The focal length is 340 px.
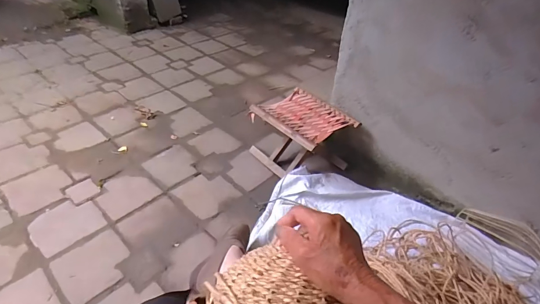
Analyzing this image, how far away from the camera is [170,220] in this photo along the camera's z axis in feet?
3.754

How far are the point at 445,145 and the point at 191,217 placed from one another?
88.8cm

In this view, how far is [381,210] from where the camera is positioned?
4.082 feet

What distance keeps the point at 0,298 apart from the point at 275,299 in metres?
0.954

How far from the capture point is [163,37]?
2.425 meters

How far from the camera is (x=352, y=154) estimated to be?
138.1 cm

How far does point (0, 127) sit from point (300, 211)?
1.643 metres

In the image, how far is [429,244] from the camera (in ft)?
3.666

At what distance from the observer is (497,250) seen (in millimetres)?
1124

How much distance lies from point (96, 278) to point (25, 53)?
1.789m

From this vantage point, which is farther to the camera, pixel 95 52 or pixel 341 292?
pixel 95 52

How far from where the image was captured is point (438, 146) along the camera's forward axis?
1158mm

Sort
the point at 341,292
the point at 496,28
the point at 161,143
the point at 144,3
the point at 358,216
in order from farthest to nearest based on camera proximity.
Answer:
the point at 144,3
the point at 161,143
the point at 358,216
the point at 496,28
the point at 341,292

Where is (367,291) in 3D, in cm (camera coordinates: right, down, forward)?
(9.3, 13.3, 32.5)

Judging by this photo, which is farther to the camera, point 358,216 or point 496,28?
point 358,216

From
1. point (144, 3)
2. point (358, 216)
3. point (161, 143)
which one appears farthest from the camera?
point (144, 3)

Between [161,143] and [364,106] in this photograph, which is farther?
[161,143]

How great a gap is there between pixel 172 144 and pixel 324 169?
0.653 m

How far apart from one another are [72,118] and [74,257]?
2.678 ft

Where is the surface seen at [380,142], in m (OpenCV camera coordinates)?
(0.424, -0.038, 1.303)

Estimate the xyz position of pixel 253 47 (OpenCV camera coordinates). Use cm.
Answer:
(-11.4, -72.6, 236.7)

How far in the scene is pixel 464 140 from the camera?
1079mm

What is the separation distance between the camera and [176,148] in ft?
4.690
